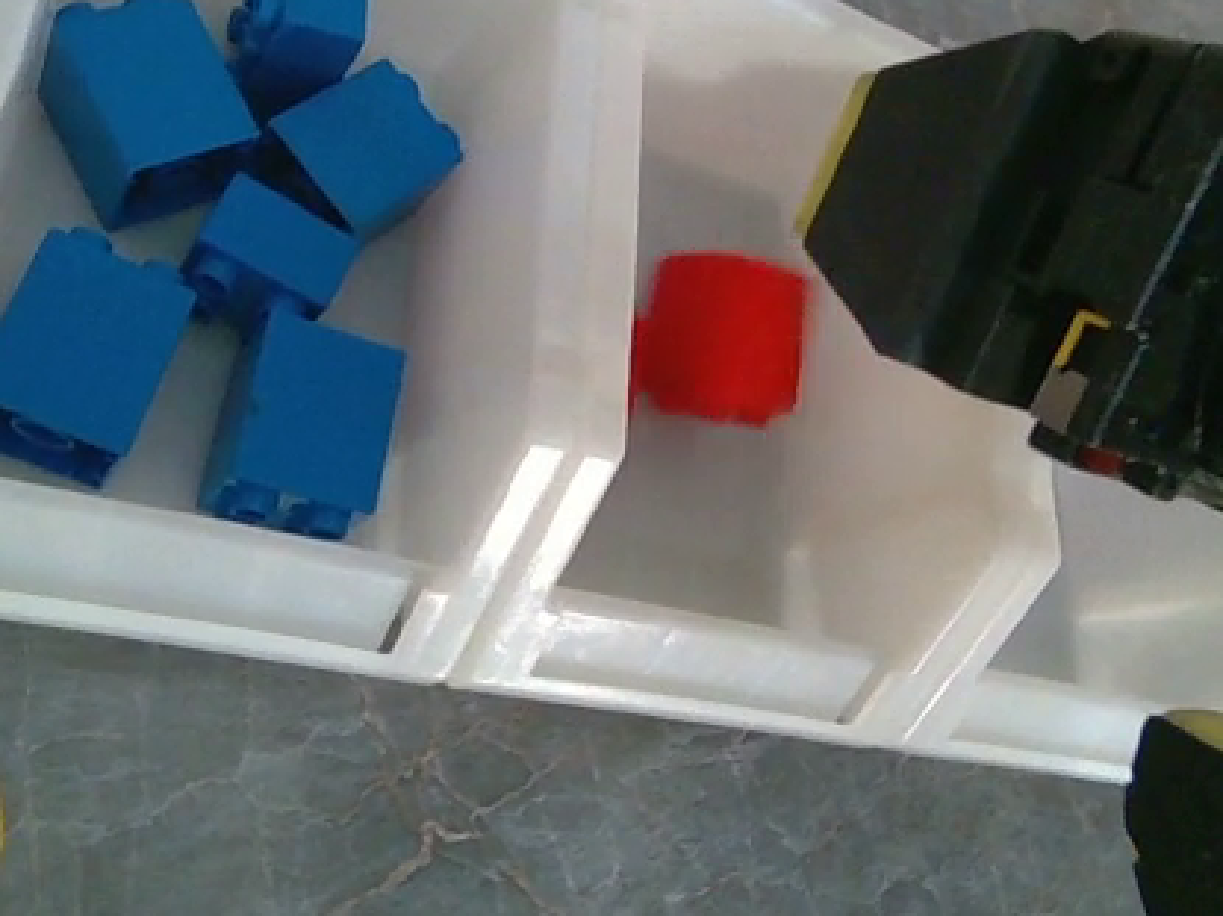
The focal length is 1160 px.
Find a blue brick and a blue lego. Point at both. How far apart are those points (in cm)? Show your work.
Blue brick: pixel (296, 27), depth ≈ 25.9 cm
Blue lego: pixel (78, 351), depth ≈ 22.5 cm
Offset in the image plane ≈ 8.1 cm
Depth offset = 25.9 - 22.5 = 3.4 cm
Straight-line distance = √(offset in the image plane² + depth offset²) = √(8.1² + 3.4²) = 8.8 cm
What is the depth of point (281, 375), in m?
0.244
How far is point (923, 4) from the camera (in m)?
0.463
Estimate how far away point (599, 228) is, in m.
0.239
